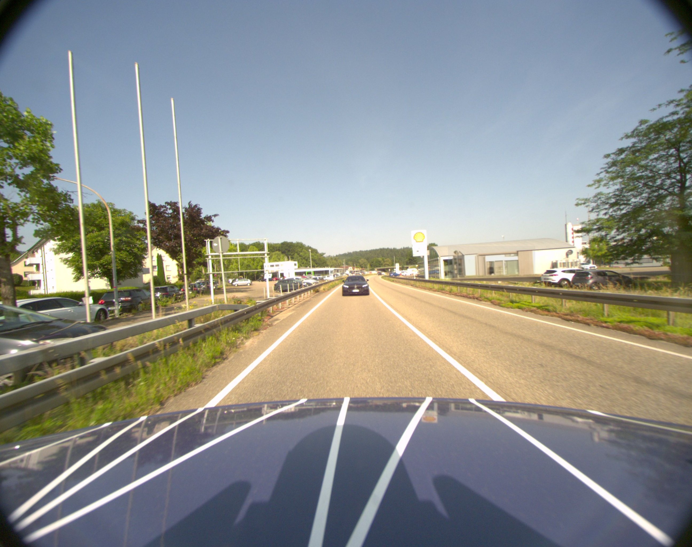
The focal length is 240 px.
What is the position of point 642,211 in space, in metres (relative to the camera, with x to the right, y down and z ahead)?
(22.38, -4.86, 18.42)

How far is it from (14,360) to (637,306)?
40.2 ft

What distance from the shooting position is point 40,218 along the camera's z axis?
333 inches

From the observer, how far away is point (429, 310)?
10.4 metres

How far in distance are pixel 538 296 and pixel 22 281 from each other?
82544 mm

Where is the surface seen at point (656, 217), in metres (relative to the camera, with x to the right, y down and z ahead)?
(21.37, -4.06, 16.79)

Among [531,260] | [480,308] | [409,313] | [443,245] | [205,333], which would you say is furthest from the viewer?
[443,245]

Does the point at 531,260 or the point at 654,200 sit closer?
the point at 654,200

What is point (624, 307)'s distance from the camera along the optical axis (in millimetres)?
5919

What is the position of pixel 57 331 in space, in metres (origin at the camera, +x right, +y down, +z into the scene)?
(-5.74, 1.09, 4.81)

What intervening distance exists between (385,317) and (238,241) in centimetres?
1199

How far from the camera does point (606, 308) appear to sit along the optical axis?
20.6 feet

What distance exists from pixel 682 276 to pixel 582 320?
21.1m

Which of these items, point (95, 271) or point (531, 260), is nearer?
point (95, 271)

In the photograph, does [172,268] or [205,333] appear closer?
[205,333]

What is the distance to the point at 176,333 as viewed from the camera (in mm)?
4525

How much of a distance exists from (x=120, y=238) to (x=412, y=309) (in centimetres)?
3942

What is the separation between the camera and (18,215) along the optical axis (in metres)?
6.87

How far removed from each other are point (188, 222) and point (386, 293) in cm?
1893

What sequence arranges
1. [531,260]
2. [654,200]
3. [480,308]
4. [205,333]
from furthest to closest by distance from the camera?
1. [531,260]
2. [654,200]
3. [480,308]
4. [205,333]

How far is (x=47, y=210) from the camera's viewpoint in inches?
279

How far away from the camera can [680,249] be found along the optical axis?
16.4 m

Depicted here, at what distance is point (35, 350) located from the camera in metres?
4.09
